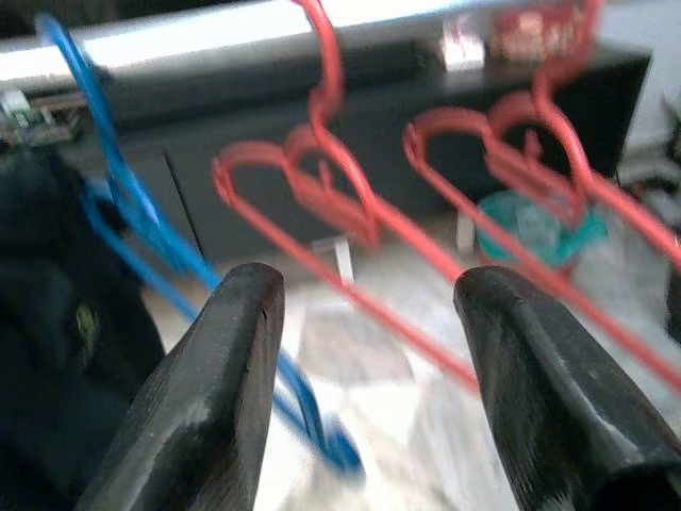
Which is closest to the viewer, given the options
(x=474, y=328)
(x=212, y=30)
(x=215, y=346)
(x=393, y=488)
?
(x=215, y=346)

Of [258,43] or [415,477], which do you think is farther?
[415,477]

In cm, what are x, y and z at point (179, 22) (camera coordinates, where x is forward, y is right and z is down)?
(20.3, -7.7, -10.8)

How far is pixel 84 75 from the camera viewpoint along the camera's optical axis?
7.84 inches

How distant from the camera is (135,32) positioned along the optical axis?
0.203m

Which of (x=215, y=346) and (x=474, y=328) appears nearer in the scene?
(x=215, y=346)

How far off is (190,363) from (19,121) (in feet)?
4.354

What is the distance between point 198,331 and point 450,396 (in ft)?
3.200

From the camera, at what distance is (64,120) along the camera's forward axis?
1043 mm

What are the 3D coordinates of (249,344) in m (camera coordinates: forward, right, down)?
(0.066, -0.014, 0.014)

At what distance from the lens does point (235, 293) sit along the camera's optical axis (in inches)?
3.05

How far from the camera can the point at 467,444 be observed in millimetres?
873

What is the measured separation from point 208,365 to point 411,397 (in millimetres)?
971

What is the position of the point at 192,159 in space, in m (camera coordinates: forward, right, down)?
(0.899, -0.312, -0.193)

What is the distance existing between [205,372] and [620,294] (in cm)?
129.1

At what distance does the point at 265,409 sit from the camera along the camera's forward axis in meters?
0.077

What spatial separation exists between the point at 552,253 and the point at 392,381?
1.483 ft

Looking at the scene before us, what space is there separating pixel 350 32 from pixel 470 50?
3.195ft

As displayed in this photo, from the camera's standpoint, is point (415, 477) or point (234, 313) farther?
point (415, 477)

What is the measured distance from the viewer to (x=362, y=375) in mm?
1025

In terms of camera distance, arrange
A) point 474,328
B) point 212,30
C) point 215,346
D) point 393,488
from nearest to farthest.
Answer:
point 215,346 → point 474,328 → point 212,30 → point 393,488

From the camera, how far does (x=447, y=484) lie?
0.821 metres

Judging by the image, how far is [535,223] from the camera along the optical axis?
94.0cm
